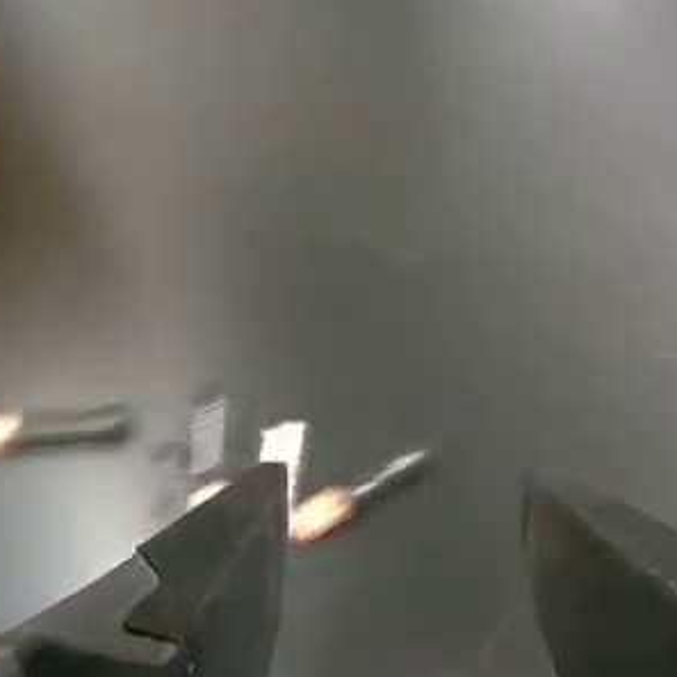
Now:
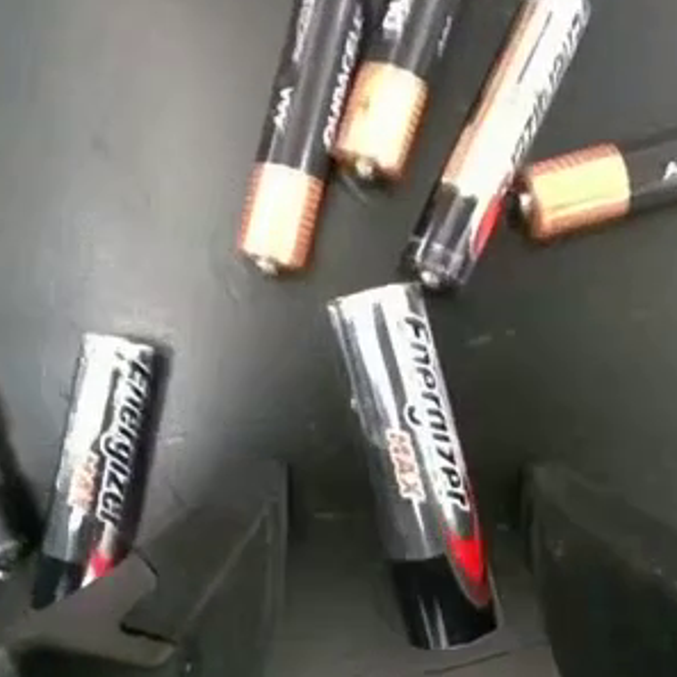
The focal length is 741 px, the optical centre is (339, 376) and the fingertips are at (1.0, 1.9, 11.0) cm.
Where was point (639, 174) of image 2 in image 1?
[343, 497]
